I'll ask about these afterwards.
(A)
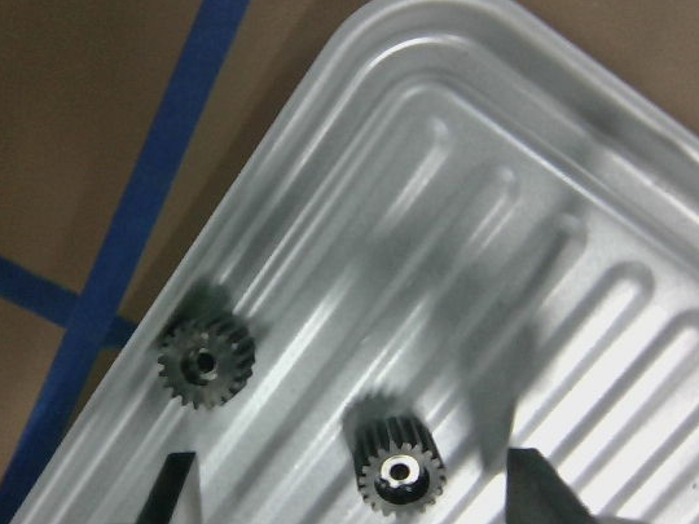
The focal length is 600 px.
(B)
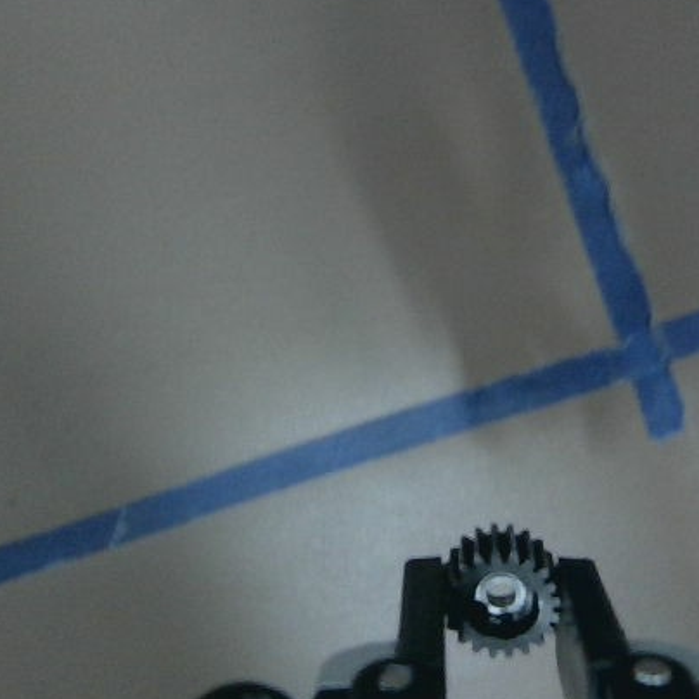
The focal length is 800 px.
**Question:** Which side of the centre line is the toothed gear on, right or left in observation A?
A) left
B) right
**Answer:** A

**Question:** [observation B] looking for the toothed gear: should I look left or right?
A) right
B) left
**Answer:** A

